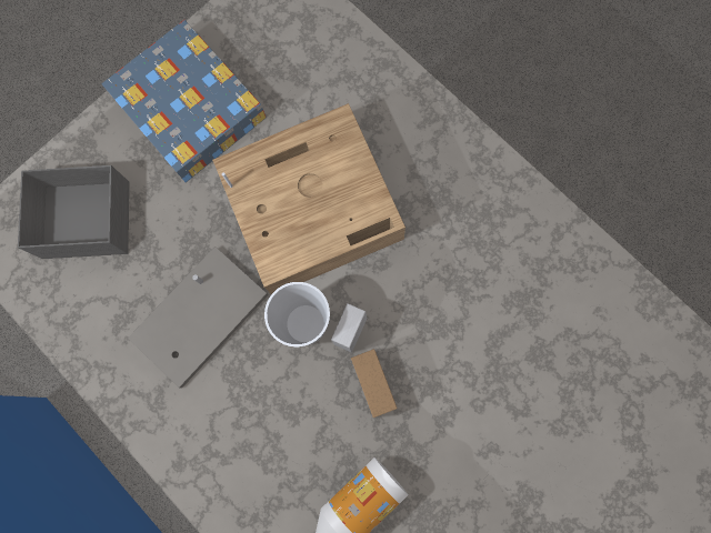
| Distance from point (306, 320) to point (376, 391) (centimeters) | 14.3 cm |
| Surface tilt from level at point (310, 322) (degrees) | 0 degrees |
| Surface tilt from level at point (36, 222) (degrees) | 90 degrees |
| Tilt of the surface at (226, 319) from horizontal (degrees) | 0 degrees |
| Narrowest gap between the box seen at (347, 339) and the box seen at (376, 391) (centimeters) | 0.9 cm |
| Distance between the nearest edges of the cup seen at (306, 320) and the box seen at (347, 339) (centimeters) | 1.1 cm |
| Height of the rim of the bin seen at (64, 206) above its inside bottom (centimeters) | 6.9 cm |
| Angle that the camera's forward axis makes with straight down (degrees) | 12 degrees |
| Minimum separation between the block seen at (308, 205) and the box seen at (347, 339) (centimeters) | 6.4 cm |
